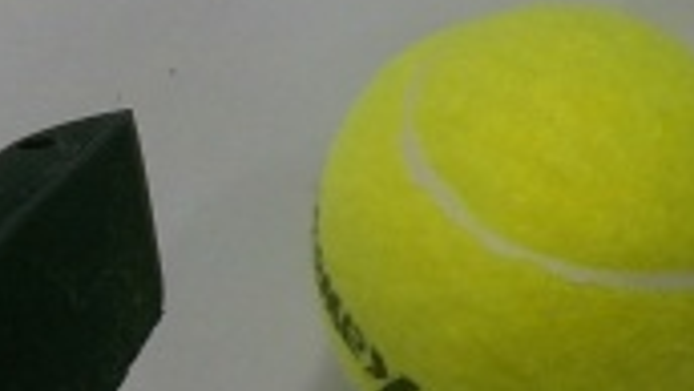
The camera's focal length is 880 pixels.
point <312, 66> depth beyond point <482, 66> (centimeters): 8
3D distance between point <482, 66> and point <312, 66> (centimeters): 8
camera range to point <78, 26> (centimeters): 19
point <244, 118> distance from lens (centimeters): 17
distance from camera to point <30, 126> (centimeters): 18
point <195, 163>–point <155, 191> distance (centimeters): 1
